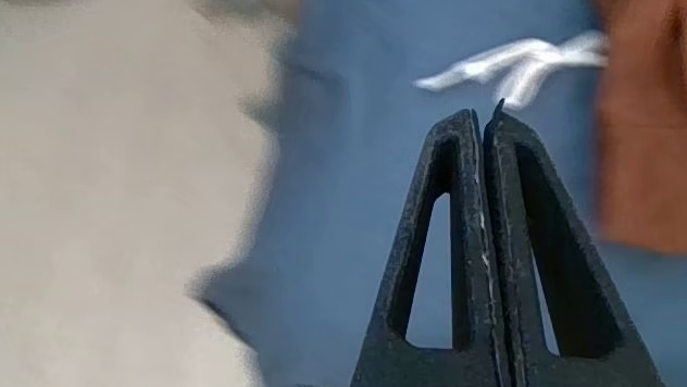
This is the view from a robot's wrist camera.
distance camera the spot at pixel [25, 149]
[inches] Answer: 46.5
Find the depth of the spot at pixel [3, 227]. [inches] Answer: 44.9
Find out if the spot at pixel [164, 169] is farther than 30 inches from the camera Answer: Yes.
Farther one, the spot at pixel [289, 135] or the spot at pixel [146, 344]? Answer: spot at pixel [146, 344]
